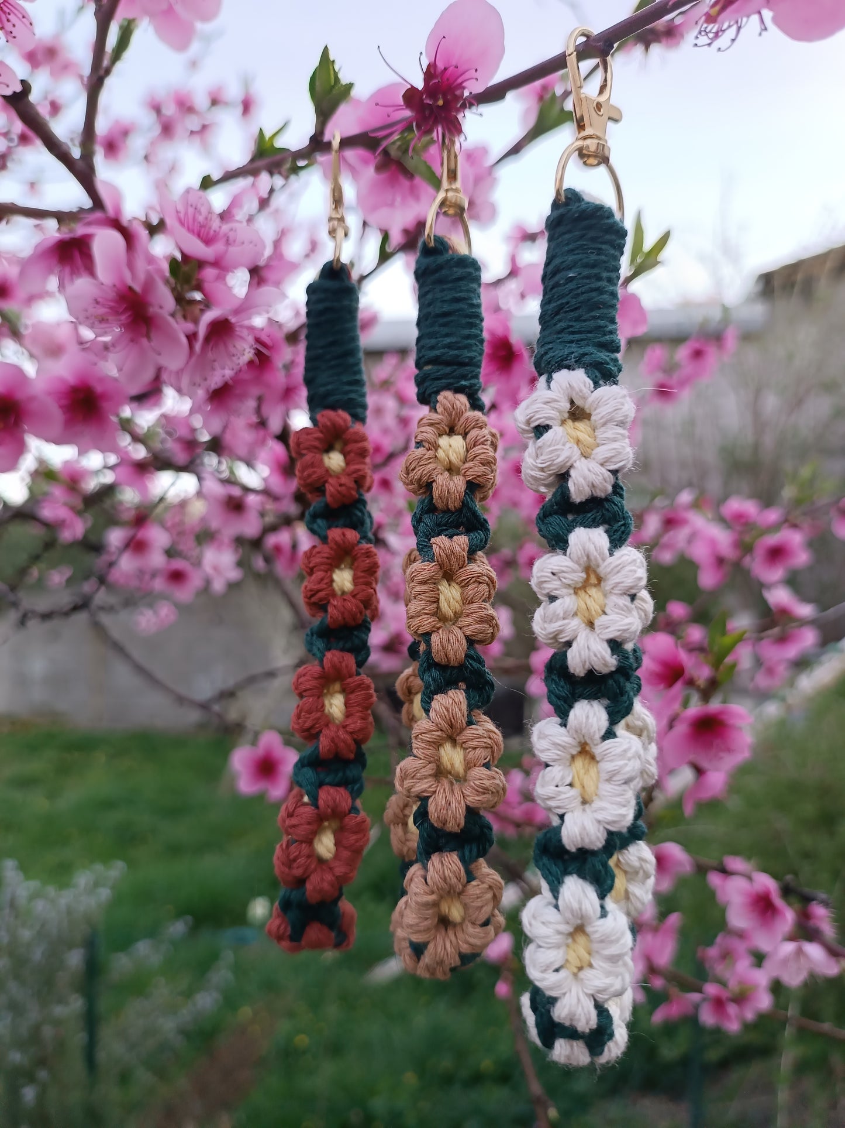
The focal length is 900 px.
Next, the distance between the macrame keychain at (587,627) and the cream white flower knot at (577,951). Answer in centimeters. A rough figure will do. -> I'd say 6 centimeters.
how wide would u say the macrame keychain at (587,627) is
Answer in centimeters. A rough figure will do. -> It measures about 2 centimeters.
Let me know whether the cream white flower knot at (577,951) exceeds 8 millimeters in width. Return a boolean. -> True
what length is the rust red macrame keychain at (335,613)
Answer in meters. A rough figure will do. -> Around 0.18 meters, longest side.
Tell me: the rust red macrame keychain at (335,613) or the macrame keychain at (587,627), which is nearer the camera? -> Pretty sure it's the macrame keychain.
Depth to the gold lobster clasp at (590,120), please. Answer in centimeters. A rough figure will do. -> Roughly 17 centimeters from the viewpoint.
